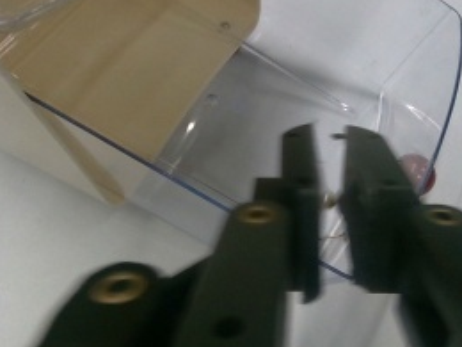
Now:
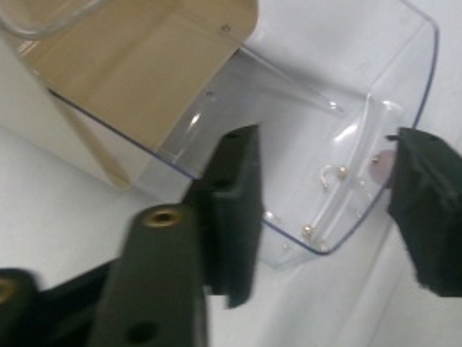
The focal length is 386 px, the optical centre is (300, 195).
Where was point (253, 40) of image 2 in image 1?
[255, 37]
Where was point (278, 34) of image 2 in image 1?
[282, 31]
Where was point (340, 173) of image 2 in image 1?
hidden
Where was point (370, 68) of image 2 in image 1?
[381, 66]
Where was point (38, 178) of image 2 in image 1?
[21, 195]
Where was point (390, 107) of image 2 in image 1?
[406, 107]
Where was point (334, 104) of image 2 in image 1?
[346, 105]
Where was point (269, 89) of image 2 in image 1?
[274, 91]
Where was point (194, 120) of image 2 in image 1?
[190, 126]
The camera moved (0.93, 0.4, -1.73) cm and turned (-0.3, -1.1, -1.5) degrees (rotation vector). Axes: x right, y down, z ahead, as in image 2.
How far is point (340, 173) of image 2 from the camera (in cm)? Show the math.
Match in image 1: hidden, so can't triangulate
Depth by eye: about 20.2 cm
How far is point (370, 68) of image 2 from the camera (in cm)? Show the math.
Match in image 1: (381, 66)
Lens distortion: small
Corrected for the turn = (381, 66) rotated by (0.3, 1.1, 1.5) degrees = (392, 65)
Parallax in x = 392 - 370 = 22 px
Pixels from centre = 392 - 300 = 92 px
Depth = (focal length * move right - pixels from centre * move ahead) / parallax = (386 * 0.93 - 92 * (-1.73)) / 22 = (358.98 - (-159.16)) / 22 = 518.14 / 22 = 23.6 cm
